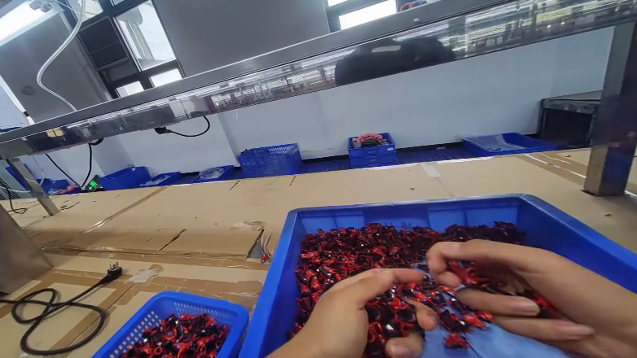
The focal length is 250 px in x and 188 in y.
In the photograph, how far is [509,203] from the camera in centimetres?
57.0

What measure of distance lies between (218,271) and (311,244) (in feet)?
0.80

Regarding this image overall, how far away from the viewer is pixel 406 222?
23.72 inches

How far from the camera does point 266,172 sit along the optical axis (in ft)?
9.16

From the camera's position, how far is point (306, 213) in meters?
0.60

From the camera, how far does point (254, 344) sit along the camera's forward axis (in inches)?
11.43

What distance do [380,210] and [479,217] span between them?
0.563ft

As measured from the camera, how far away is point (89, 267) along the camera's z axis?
23.99 inches

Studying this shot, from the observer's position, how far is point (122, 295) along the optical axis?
1.652 ft

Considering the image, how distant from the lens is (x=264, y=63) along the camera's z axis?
0.24m

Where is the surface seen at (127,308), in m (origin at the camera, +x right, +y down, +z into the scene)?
(-0.403, 0.370, 0.469)

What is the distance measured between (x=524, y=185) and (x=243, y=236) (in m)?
0.80

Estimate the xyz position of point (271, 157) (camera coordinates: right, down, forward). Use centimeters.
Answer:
(-53.5, -31.2, 279.6)

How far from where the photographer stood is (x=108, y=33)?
2198 millimetres

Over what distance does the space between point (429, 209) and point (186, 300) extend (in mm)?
503

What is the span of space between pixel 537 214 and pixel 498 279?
326 millimetres

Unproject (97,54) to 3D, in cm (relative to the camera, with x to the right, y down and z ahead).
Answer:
(-274.0, -208.1, 247.9)

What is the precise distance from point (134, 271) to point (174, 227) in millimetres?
234
